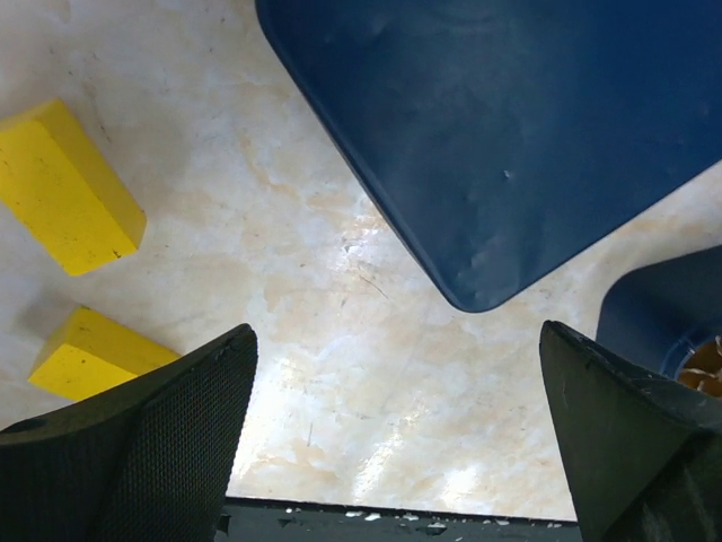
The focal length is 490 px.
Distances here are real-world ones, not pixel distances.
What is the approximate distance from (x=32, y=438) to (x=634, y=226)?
0.901 feet

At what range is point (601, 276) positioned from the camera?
27.0 cm

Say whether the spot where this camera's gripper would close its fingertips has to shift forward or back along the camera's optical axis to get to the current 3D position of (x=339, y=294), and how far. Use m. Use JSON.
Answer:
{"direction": "forward", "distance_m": 0.086}

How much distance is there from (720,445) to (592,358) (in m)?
0.04

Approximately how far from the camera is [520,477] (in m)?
0.36

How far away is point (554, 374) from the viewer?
129 millimetres

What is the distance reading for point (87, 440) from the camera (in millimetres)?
71

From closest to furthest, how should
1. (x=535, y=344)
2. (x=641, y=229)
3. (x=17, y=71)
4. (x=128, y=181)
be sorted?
(x=17, y=71)
(x=128, y=181)
(x=641, y=229)
(x=535, y=344)

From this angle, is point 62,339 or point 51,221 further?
point 62,339

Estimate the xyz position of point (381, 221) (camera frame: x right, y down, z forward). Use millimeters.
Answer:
(10, -22, 219)

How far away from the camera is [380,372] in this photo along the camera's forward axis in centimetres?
27.0

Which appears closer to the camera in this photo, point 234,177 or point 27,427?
point 27,427

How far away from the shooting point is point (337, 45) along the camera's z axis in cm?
16.8

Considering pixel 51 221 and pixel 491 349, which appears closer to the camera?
pixel 51 221

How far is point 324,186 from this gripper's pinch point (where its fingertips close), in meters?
0.08

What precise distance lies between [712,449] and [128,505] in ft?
0.29

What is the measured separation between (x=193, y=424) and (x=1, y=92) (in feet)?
0.43

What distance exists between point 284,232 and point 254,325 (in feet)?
0.17

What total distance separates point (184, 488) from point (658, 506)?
3.52 inches

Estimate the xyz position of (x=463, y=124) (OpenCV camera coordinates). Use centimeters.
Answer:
(4.1, -5.9, 19.4)

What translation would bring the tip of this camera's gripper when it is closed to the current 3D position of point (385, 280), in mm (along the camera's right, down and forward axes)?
(1, -15, 89)

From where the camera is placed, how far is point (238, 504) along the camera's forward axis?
0.993ft

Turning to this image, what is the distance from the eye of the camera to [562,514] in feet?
1.36

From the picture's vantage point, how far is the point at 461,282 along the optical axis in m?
0.24

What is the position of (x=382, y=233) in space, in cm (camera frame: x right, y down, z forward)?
(1.0, -1.7, 22.3)

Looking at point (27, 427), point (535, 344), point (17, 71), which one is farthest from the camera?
point (535, 344)

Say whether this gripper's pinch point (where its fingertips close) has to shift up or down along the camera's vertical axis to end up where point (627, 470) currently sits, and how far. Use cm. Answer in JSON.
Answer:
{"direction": "down", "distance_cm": 1.9}
